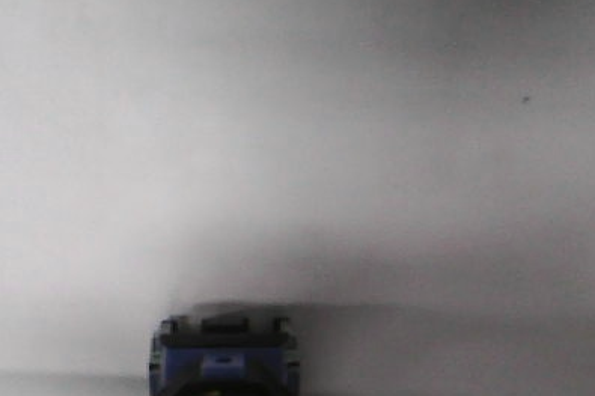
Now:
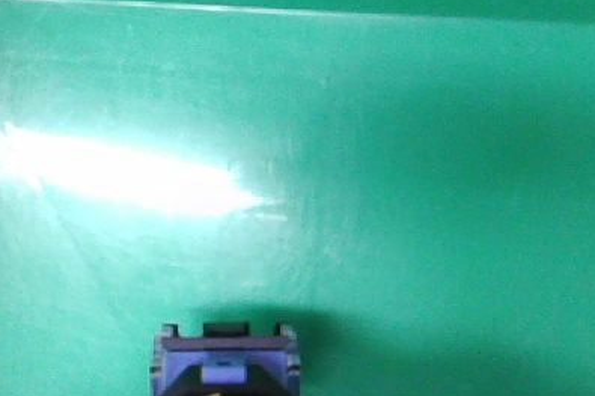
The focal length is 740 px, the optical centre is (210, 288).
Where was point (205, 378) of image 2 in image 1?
moved
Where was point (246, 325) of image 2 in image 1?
moved
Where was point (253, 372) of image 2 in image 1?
moved
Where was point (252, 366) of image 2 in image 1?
moved
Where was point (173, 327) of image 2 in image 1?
moved
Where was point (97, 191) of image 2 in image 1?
out of view
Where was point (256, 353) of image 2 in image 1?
moved
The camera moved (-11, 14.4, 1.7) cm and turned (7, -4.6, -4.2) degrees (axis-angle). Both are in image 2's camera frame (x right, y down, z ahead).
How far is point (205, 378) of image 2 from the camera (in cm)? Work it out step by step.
In image 1: it moved, so can't triangulate
Estimated depth ≈ 13.7 cm
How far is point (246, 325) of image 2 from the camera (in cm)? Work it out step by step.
In image 1: it moved, so can't triangulate
Estimated depth ≈ 16.1 cm
